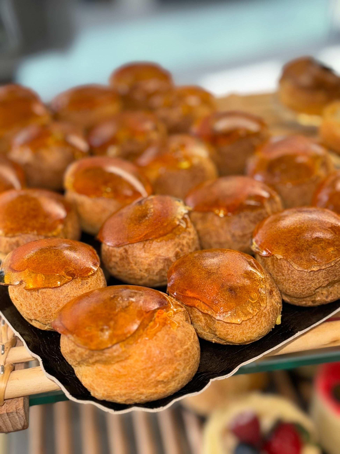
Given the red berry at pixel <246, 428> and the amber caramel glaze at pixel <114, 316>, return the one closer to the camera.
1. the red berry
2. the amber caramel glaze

2

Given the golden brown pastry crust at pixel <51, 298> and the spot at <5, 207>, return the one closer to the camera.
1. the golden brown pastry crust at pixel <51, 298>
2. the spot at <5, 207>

1

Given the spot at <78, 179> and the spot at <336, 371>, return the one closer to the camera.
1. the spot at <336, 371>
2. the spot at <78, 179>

2

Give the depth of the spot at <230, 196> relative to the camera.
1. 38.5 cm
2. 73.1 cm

1

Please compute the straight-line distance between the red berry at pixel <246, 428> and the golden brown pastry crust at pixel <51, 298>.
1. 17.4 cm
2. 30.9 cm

1

